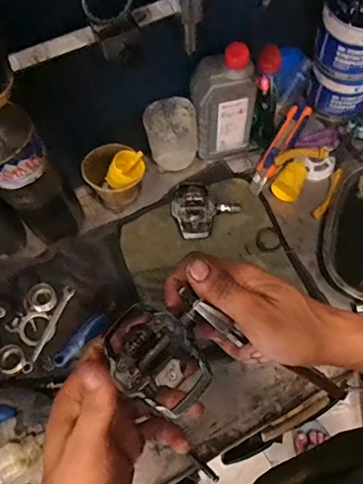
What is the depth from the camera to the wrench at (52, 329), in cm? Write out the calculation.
Edge pixels: (71, 287), (28, 373)
Physical span across the view ≈ 12.6 cm
Span in the image = √((71 − 28)² + (373 − 287)²) = 96 px
Focal length ≈ 470 px
Depth = focal length × physical span ÷ span in the image = 470 × 12.6 ÷ 96 = 61.7 cm
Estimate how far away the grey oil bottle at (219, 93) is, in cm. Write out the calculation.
Edge pixels: (229, 43), (243, 149)
Physical span across the view ≈ 14.6 cm
Span in the image = √((243 − 229)² + (149 − 43)²) = 107 px
Depth = focal length × physical span ÷ span in the image = 470 × 14.6 ÷ 107 = 64.1 cm
